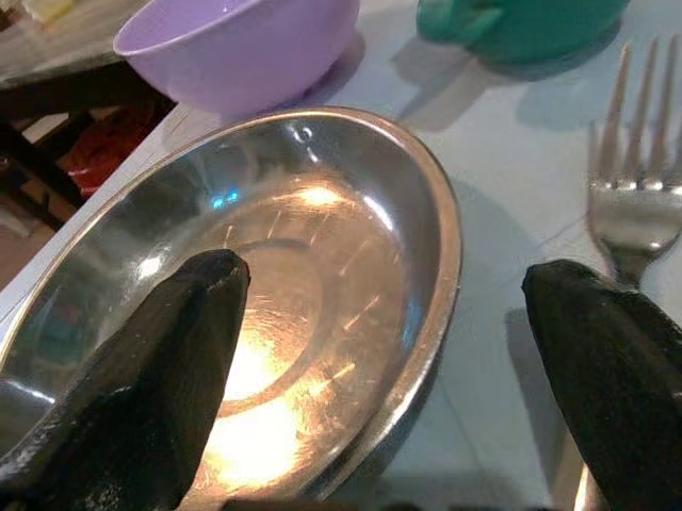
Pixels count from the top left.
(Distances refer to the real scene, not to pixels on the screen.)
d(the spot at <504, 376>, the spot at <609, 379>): 4 cm.
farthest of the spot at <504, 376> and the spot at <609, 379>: The spot at <504, 376>.
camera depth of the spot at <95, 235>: 18 cm.
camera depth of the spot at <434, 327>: 9 cm.
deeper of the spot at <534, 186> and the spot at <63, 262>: The spot at <63, 262>.
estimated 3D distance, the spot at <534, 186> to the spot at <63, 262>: 18 cm.
